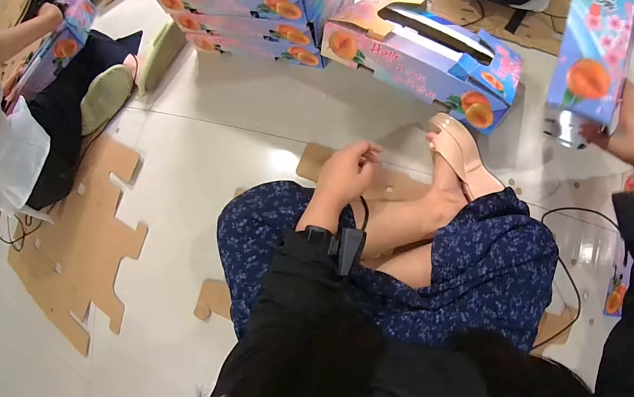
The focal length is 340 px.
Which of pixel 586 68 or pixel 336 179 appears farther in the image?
pixel 336 179

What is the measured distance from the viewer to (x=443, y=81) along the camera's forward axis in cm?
57.1

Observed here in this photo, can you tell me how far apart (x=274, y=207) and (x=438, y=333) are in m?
0.319

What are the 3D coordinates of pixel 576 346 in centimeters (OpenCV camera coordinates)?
(60.1, 36.0, 55.9)

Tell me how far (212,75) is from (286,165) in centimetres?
34.8

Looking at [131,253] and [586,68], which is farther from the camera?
[131,253]

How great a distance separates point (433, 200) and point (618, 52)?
0.419 metres

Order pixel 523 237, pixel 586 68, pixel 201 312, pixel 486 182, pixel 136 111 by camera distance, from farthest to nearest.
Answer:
pixel 136 111
pixel 201 312
pixel 486 182
pixel 523 237
pixel 586 68

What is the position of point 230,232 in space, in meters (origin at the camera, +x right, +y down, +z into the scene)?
(-0.133, 0.048, 0.493)

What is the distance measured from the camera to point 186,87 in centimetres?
83.6

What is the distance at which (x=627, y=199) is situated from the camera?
0.962 ft

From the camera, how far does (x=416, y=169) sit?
694 mm

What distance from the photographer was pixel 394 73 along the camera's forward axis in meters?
0.615

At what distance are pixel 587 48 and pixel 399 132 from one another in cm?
45.6

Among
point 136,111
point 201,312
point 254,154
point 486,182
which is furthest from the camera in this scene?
point 136,111

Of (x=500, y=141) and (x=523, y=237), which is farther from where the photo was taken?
(x=500, y=141)

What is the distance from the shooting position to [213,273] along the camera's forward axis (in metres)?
0.711

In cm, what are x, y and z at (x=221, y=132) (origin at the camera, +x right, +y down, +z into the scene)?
(-24.2, -16.0, 79.5)

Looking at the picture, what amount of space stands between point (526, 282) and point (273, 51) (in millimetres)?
763

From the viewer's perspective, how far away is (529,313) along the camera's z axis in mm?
445

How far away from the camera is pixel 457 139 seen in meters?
0.626

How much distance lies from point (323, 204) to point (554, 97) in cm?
35.0

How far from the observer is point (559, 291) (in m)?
0.582
